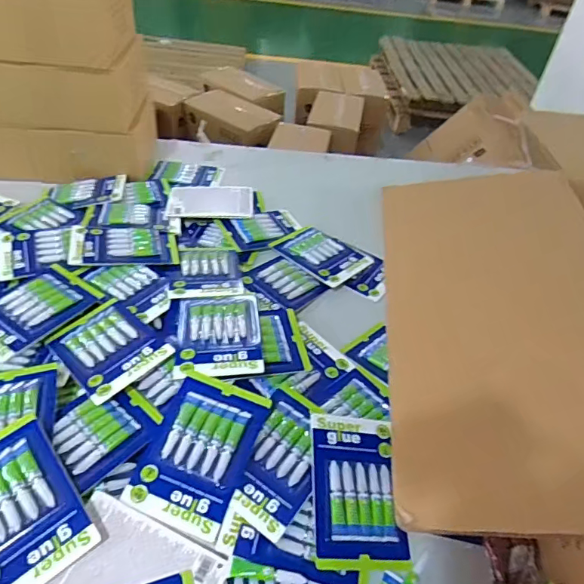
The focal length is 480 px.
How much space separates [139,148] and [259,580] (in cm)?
84.2

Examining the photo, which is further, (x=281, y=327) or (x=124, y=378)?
(x=281, y=327)

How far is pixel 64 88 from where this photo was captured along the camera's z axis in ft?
2.995

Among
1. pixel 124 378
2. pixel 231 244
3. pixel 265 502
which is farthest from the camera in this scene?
pixel 231 244

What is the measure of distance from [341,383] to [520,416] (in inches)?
12.99

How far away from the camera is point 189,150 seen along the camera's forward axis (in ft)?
3.782

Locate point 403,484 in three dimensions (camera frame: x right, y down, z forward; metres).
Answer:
(0.081, 0.140, 0.348)

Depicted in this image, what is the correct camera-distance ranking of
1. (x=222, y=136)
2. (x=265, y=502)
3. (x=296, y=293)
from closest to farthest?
1. (x=265, y=502)
2. (x=296, y=293)
3. (x=222, y=136)

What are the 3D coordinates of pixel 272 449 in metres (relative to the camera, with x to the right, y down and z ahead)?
(-0.024, 0.190, 0.578)

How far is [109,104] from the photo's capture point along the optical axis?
943 mm

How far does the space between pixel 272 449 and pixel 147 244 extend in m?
0.421

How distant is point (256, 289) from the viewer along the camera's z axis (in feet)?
2.622

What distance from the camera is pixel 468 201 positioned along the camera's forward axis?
572 mm

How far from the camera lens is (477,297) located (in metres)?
0.544

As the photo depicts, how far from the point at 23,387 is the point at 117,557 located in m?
0.234

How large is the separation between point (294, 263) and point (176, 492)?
447mm

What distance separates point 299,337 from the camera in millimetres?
716

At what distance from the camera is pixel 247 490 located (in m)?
0.547

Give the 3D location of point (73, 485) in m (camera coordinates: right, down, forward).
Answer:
(-0.233, 0.206, 0.511)

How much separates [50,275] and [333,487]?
20.46 inches

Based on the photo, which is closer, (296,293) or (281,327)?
(281,327)

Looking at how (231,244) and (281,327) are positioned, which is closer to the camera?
(281,327)

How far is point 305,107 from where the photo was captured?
8.539 feet
